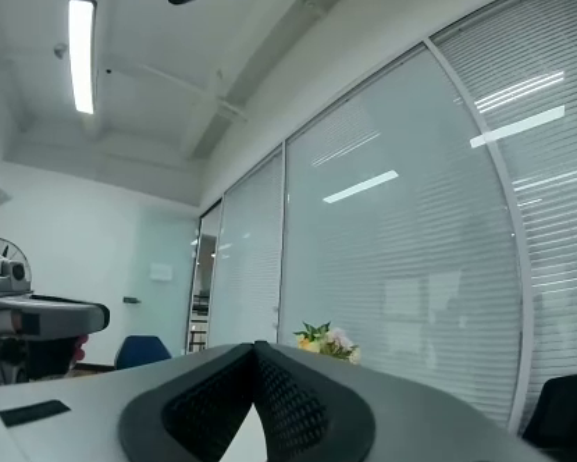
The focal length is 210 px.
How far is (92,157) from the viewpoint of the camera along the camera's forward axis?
2.111 m

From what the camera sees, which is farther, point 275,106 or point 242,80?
point 242,80

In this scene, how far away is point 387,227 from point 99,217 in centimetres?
307.2

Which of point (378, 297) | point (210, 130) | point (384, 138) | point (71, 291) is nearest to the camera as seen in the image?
point (378, 297)

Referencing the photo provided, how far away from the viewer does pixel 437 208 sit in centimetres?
68.4

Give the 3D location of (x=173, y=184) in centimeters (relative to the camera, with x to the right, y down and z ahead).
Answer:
(-171.0, -71.9, 281.4)

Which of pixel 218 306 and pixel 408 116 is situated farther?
pixel 218 306

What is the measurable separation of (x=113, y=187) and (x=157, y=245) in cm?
105.1

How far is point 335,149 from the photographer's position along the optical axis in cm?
112.7

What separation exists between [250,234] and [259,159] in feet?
2.197

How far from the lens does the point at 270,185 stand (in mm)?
1566

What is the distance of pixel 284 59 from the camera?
1860 millimetres

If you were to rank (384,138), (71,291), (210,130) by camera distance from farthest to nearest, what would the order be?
(210,130) > (71,291) > (384,138)

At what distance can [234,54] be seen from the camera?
64.42 inches

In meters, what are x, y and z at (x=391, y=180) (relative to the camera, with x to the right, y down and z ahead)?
(0.431, -0.210, 0.844)

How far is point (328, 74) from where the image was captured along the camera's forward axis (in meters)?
1.273

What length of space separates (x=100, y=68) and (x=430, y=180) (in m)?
3.159

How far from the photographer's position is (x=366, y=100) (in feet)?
3.325

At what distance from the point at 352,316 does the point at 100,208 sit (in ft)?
9.990

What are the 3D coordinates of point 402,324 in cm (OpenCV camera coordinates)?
(41.6, 32.8, 68.6)

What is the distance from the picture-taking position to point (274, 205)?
1460mm

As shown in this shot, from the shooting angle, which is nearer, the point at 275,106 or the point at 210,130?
the point at 275,106

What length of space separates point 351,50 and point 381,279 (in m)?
1.403
